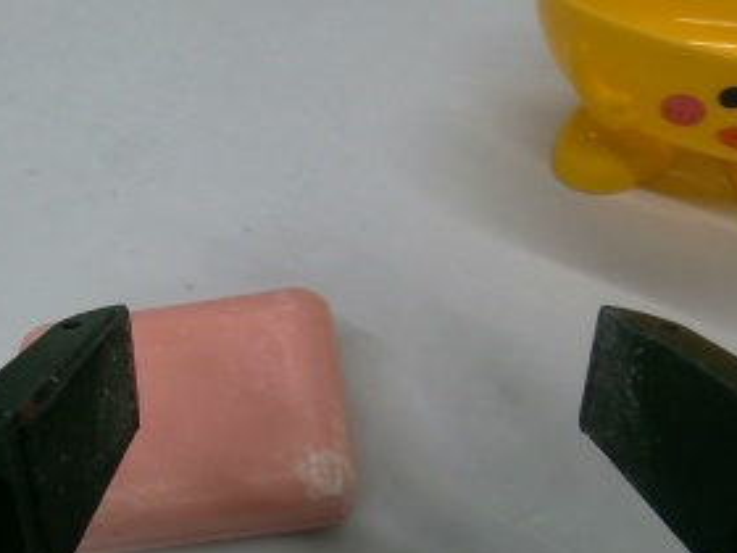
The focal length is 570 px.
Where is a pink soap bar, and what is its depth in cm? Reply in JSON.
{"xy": [238, 462], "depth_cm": 11.5}
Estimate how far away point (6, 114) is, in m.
0.231
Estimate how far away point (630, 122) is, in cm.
14.7
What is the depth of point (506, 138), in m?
0.194
